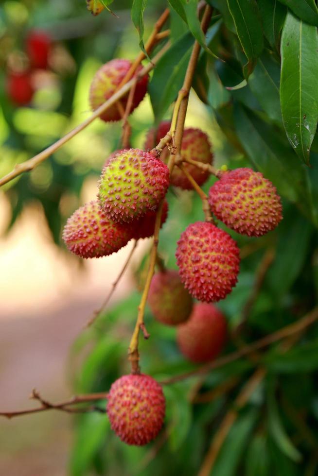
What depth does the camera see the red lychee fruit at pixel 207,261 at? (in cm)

37.3

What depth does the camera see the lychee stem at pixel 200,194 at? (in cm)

38.5

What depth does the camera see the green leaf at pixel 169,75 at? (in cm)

41.7

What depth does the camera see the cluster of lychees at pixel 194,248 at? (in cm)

37.6

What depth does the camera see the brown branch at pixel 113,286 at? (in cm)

40.7

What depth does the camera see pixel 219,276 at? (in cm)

37.4

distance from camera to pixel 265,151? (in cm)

42.3

